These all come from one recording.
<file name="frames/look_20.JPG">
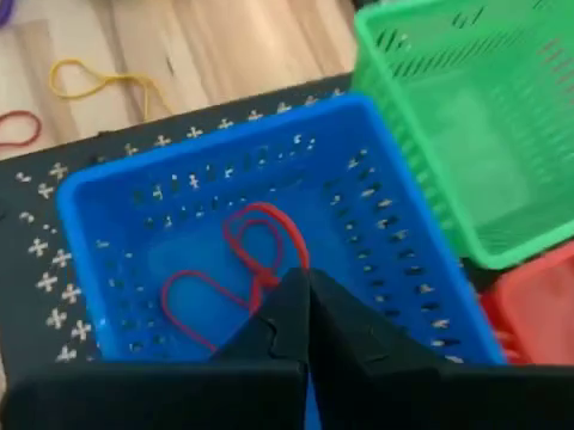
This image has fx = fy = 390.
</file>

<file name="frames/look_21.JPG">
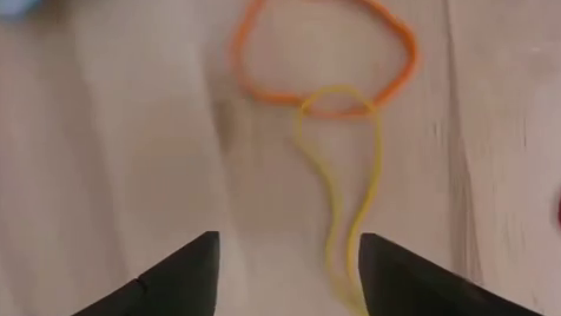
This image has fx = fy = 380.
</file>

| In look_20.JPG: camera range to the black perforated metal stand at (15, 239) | 16.1 centimeters |
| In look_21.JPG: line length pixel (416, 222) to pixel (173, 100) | 10.5 centimeters |
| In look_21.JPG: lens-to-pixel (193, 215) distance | 14.5 centimeters |
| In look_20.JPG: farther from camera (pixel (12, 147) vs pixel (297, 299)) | pixel (12, 147) |
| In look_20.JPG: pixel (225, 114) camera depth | 19.6 centimeters |
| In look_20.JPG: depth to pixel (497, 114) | 22.9 centimeters |
